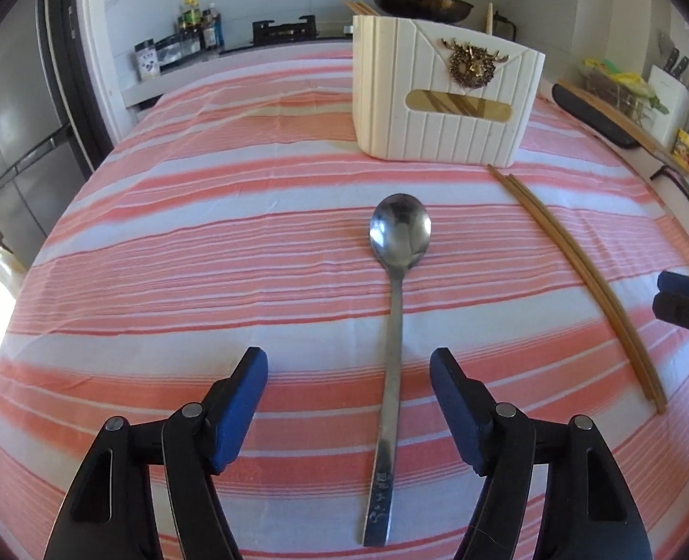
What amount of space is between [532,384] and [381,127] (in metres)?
0.207

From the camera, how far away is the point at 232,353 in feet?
0.417

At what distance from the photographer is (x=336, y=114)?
29.2 centimetres

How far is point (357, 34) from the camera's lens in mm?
185

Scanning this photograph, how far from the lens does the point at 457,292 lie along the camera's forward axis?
0.484ft

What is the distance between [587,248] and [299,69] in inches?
21.74

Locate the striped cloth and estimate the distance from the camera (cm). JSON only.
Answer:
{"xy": [210, 249], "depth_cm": 16.8}

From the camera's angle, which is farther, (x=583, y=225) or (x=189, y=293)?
(x=583, y=225)

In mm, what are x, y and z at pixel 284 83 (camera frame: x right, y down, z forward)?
(-101, -328, 392)

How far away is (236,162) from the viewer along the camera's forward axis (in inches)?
9.01

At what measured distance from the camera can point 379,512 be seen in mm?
83

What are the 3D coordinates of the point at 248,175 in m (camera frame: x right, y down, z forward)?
(-0.078, -0.085, 0.215)

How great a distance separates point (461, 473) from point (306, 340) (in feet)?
0.304

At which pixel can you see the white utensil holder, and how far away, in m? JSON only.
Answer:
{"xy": [443, 95], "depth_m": 0.179}

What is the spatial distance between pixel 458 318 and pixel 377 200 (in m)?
0.099

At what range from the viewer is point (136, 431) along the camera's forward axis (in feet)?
0.205

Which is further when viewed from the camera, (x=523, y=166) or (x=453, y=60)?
(x=523, y=166)

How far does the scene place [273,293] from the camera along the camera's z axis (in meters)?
0.148

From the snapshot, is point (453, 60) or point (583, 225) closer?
point (453, 60)

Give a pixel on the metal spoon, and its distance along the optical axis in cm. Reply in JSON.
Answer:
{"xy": [394, 342], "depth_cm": 13.0}
